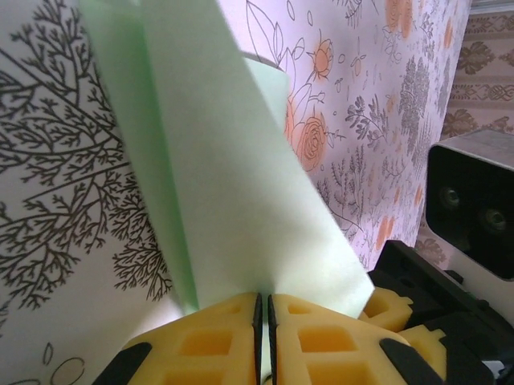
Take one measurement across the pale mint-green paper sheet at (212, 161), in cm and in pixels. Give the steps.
True size ≈ 3.8 cm
Edge pixels: (143, 191), (282, 131)
Apparent size = √((282 − 143)² + (191 − 131)²) = 151 px
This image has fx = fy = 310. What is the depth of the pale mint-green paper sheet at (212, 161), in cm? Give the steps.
Distance = focal length × true size ÷ apparent size = 310 × 3.8 ÷ 151 = 7.8 cm
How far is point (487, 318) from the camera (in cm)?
11.8
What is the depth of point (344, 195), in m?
0.208
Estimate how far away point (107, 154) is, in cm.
6.9
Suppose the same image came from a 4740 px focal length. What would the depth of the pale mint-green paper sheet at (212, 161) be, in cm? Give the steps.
Distance = focal length × true size ÷ apparent size = 4740 × 3.8 ÷ 151 = 119.3 cm
